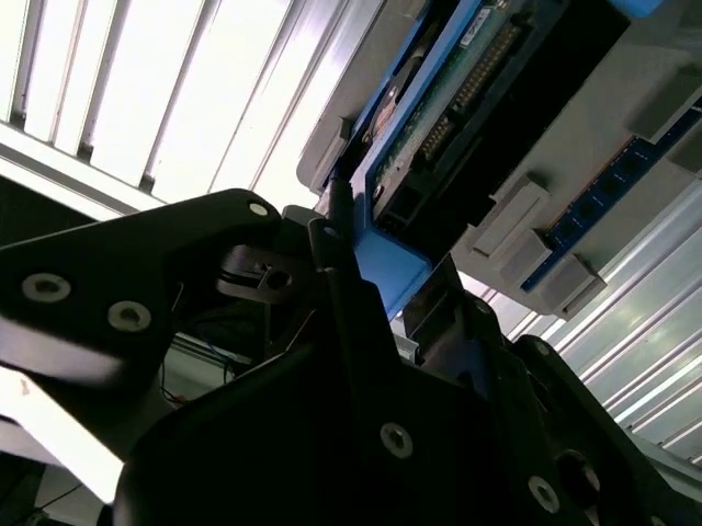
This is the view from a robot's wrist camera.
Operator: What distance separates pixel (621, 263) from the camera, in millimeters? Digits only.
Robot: 294
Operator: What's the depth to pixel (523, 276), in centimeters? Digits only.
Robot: 26.7
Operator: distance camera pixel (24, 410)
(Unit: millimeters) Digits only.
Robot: 65
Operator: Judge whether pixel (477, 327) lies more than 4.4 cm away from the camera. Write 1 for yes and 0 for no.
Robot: 1
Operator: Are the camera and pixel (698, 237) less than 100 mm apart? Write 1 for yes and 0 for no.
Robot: 0
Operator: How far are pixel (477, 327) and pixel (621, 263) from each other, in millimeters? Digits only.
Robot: 239
